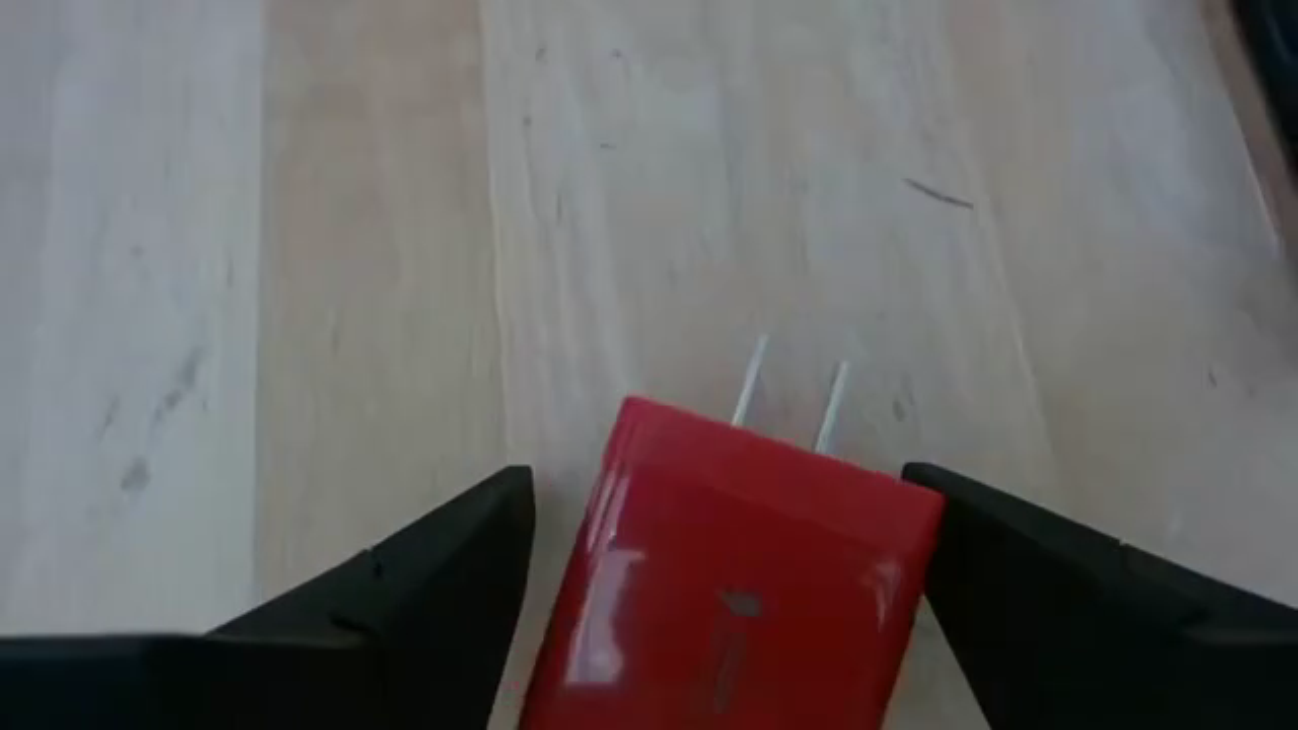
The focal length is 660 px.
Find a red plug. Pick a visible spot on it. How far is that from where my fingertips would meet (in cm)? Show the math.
Where the fingertips would meet: at (715, 486), depth ≈ 11.0 cm
Red plug: at (733, 619), depth ≈ 8.2 cm
Forward = object depth - fingertip depth = 8.2 - 11.0 = -2.8 cm
Right of the fingertips ≈ 0.0 cm
Down from the fingertips ≈ 1.2 cm
Distance = √(forward² + right² + down²) = √((-2.8)² + 0.0² + 1.2²) = 3.0 cm
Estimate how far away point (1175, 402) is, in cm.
10.6
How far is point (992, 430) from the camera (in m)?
0.107
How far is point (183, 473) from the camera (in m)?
0.118
